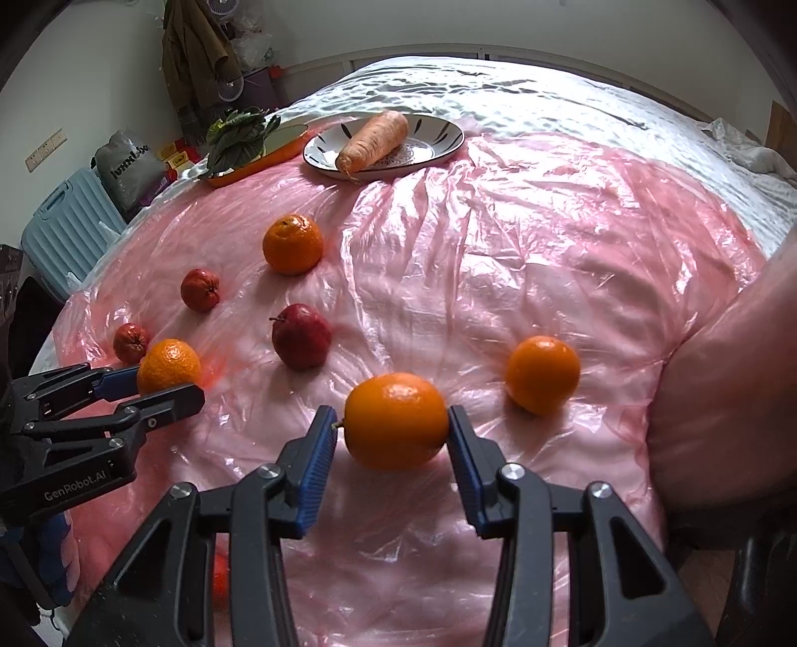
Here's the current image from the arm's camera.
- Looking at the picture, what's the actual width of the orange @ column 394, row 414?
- 1.5 in
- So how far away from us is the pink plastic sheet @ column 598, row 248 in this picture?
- 6.9 in
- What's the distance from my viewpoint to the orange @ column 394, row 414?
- 4.1 in
